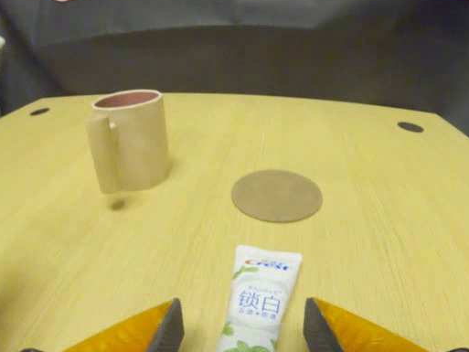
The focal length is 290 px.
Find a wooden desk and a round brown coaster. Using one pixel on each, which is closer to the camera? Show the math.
Wooden desk: at (438, 251), depth ≈ 22.3 cm
Round brown coaster: at (276, 197), depth ≈ 30.3 cm
Depths: 22.3 < 30.3
Answer: wooden desk
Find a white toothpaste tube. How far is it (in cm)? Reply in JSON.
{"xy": [249, 330], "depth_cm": 14.8}
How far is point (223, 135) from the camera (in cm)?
44.7
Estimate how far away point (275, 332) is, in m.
0.152
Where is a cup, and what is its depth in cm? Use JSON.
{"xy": [128, 139], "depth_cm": 27.2}
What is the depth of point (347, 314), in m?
0.125
